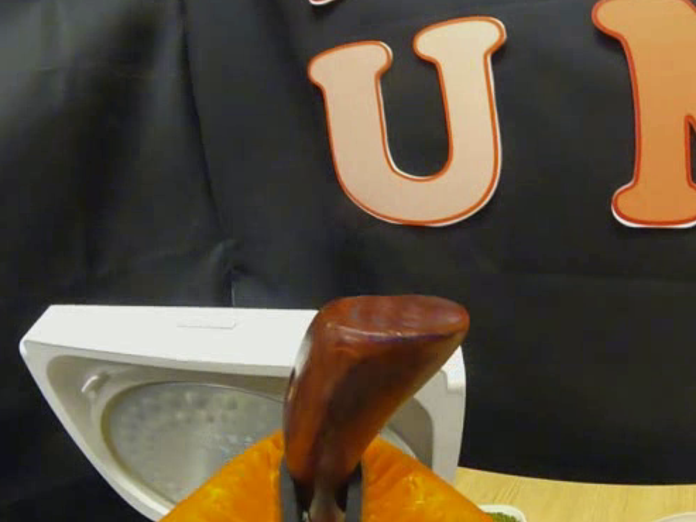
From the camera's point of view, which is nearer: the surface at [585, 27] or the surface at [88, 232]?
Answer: surface at [585, 27]
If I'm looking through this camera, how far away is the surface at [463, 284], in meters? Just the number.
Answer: 0.604
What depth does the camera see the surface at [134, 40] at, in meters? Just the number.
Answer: 0.737
